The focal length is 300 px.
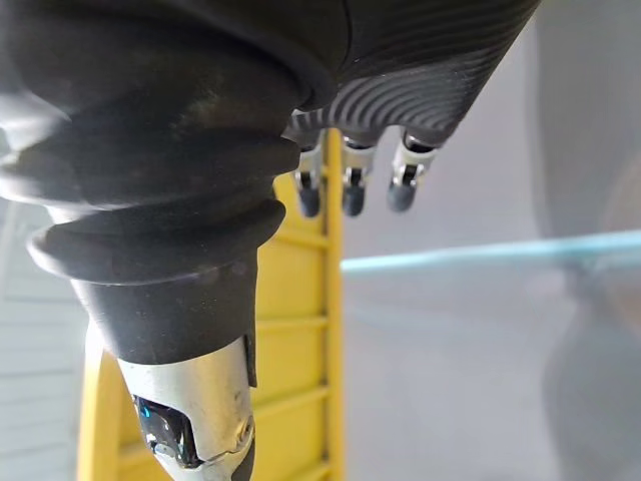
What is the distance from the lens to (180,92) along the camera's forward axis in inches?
1.91

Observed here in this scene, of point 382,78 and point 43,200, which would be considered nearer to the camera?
point 43,200

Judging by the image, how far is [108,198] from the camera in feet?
0.163

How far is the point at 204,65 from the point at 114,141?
19 millimetres

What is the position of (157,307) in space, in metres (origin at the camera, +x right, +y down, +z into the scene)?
(-0.037, 0.013, 0.072)

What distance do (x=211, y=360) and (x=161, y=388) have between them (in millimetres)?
16

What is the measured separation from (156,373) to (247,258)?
0.135 ft

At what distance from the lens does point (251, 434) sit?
10.1cm

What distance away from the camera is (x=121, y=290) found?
69 millimetres

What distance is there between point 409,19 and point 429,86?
0.026 metres

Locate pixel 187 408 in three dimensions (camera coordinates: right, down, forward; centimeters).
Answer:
(-3.6, 4.5, 8.8)

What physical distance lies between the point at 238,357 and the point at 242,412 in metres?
0.023

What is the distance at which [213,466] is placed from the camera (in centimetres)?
9.2

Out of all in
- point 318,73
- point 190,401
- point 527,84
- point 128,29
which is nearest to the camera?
point 128,29

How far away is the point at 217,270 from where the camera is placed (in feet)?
0.230

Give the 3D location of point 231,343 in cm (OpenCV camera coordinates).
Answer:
(-2.2, 2.5, 8.4)

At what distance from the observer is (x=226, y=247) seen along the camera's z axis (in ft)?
0.209

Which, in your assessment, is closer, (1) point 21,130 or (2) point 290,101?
(1) point 21,130

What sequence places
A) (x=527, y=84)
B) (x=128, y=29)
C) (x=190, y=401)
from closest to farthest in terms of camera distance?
(x=128, y=29), (x=190, y=401), (x=527, y=84)

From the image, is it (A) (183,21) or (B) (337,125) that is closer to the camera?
(A) (183,21)

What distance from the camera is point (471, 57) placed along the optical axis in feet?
0.256

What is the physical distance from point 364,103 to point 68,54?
0.244ft

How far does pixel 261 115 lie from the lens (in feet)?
0.201
